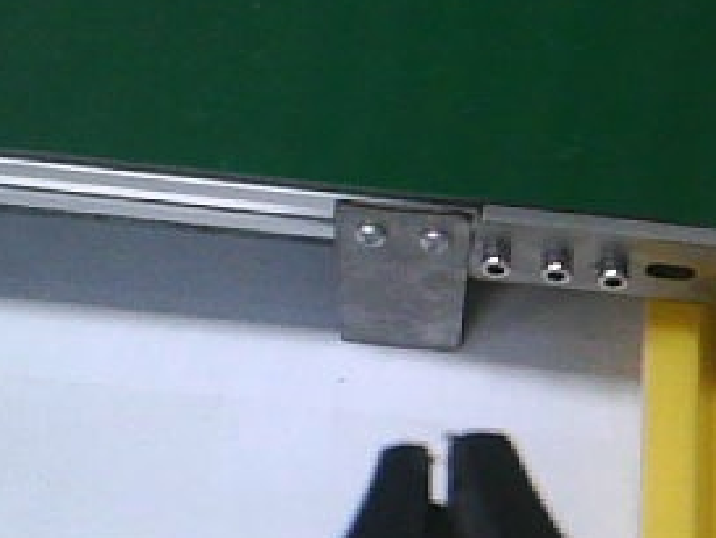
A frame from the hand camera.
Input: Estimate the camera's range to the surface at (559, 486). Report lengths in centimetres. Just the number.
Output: 34.3
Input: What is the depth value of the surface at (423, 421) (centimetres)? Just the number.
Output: 35.3
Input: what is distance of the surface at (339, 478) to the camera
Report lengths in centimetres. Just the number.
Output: 34.5
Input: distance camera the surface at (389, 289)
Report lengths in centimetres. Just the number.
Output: 33.6
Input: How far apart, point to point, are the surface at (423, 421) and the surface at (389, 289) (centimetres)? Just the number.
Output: 4.1
